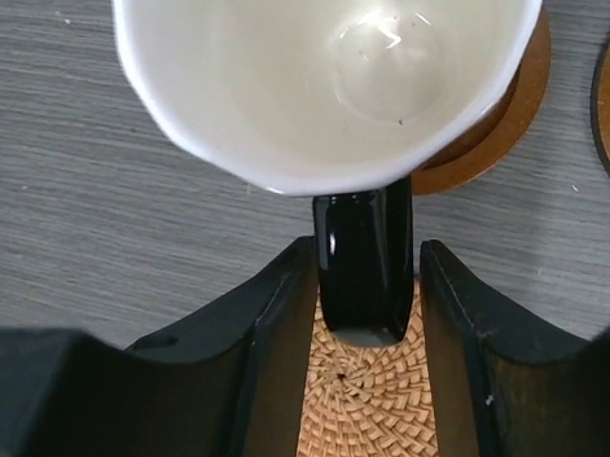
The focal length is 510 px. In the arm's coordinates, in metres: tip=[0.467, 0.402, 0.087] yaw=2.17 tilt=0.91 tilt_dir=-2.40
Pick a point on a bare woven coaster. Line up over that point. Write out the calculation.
Bare woven coaster: pixel (369, 434)
Where the gripper would land: (367, 249)
Gap right in the image ≈ -0.012 m
Gap up in the image ≈ -0.085 m
Image right, in the arm's axes = (cos(yaw), sin(yaw)) = (cos(2.17), sin(2.17)) = (-0.564, 0.826)
Image up, in the arm's axes = (-sin(yaw), cos(yaw)) = (-0.826, -0.564)
Move = gap right · image right + gap up · image up = -0.012 · (-0.564, 0.826) + (-0.085) · (-0.826, -0.564) = (0.077, 0.038) m
Target = tip + move = (0.467, 0.402) + (0.077, 0.038) = (0.544, 0.440) m
Distance to move = √(0.077² + 0.038²) = 0.086 m
Lined up before moving (within 0.02 m)? 0.086 ≥ 0.02, so no
